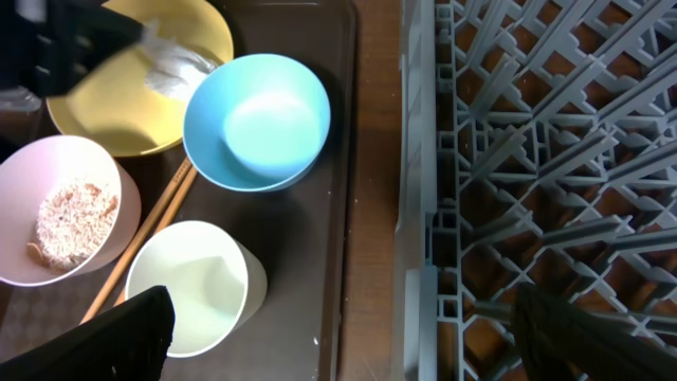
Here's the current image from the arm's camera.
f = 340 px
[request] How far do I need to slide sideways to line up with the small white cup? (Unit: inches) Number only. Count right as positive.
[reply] -4.2
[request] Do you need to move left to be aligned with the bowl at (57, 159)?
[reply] Yes.
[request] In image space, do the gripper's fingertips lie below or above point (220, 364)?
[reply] Above.
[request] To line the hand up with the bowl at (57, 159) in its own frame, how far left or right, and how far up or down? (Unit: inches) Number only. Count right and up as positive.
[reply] [-9.2, -1.0]
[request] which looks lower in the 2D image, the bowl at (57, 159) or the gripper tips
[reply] The gripper tips.
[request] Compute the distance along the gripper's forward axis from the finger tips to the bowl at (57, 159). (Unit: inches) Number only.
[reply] 7.7
